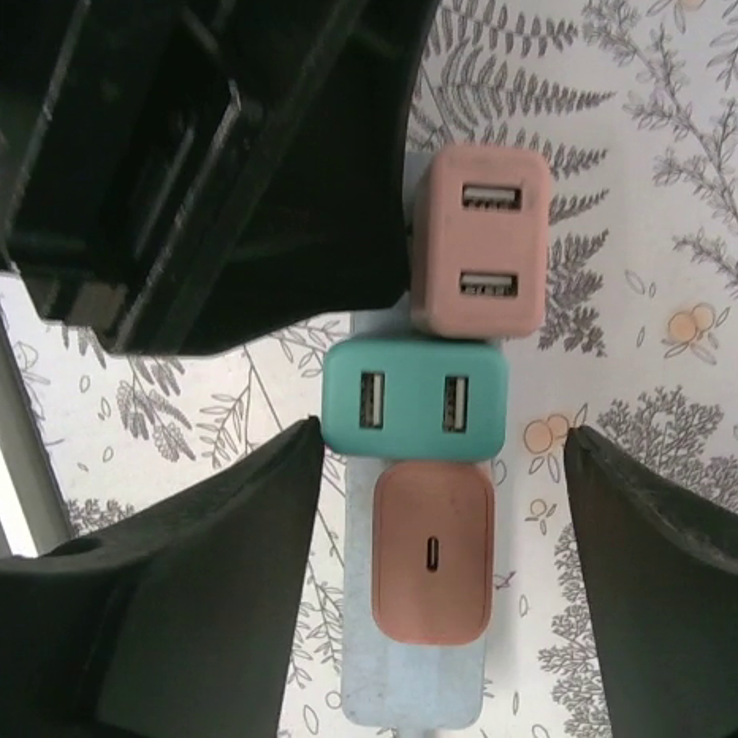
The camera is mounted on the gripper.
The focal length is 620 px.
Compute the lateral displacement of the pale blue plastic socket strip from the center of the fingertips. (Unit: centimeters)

It's 0.8 centimetres left.

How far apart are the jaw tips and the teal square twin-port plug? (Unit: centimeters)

I'd put it at 2.0 centimetres.

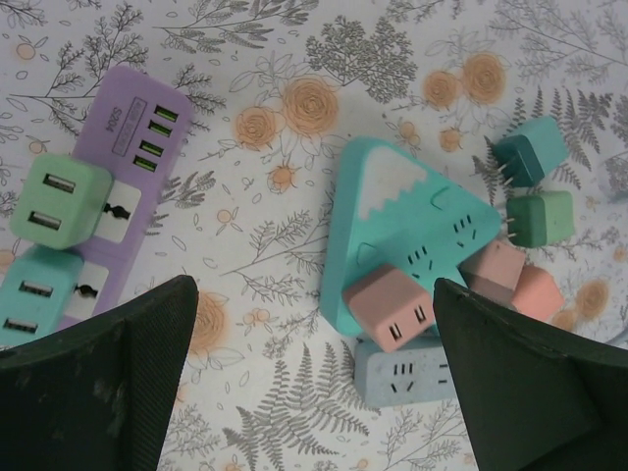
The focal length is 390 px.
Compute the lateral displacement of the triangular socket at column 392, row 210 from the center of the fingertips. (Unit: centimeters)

It's 5.2 centimetres right.

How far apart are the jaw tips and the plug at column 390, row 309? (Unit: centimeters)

I'd put it at 8.9 centimetres.

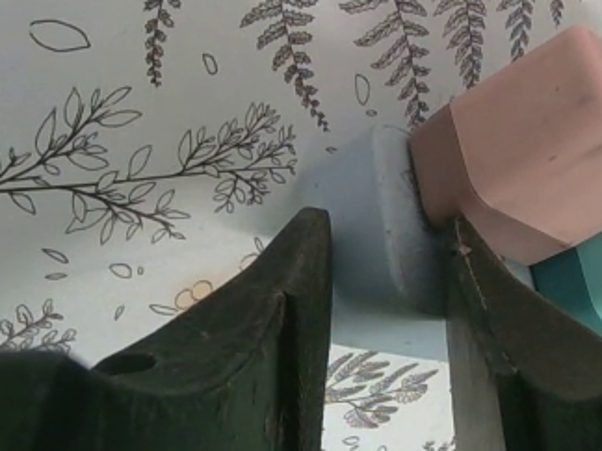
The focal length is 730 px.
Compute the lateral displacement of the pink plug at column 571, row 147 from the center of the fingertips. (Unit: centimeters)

It's 3.4 centimetres right.

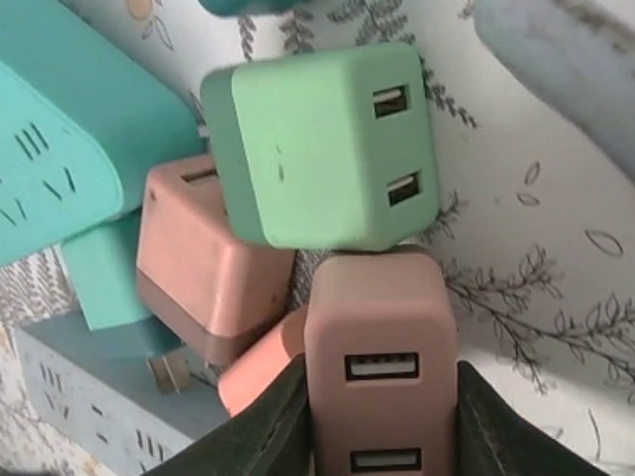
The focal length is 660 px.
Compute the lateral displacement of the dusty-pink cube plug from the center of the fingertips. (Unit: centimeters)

It's 0.1 centimetres left.

